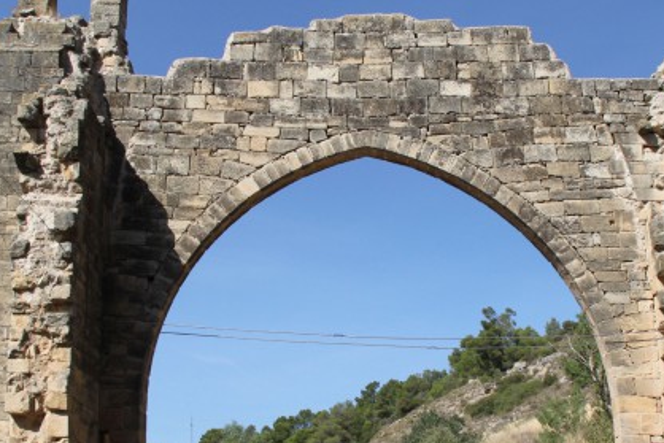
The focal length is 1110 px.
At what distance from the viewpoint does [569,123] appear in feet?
37.5

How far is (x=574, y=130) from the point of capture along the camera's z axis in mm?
11389

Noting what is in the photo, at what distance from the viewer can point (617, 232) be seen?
11088mm

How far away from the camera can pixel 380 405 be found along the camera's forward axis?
4956 cm

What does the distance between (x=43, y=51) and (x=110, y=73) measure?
0.87 metres

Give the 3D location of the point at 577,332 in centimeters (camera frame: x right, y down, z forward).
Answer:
(770, 348, 3427)

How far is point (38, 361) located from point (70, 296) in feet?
1.91

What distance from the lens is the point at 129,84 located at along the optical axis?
37.6ft

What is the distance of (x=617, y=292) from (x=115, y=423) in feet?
16.5

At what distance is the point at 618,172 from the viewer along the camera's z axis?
1123cm

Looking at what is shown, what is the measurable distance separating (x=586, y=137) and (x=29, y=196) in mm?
5515

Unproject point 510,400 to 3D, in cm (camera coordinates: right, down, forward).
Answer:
(625, 627, 3822)

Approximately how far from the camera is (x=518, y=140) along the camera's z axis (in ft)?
37.3

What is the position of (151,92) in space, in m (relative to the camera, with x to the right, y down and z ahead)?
(-1.82, -1.29, 11.45)

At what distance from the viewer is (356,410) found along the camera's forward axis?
49697 millimetres

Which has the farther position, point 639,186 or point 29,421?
point 639,186

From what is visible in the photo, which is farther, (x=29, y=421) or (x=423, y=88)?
(x=423, y=88)

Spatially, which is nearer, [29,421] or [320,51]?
[29,421]

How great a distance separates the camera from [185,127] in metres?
11.4

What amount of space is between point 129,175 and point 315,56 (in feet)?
7.43

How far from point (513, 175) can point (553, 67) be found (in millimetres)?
1282
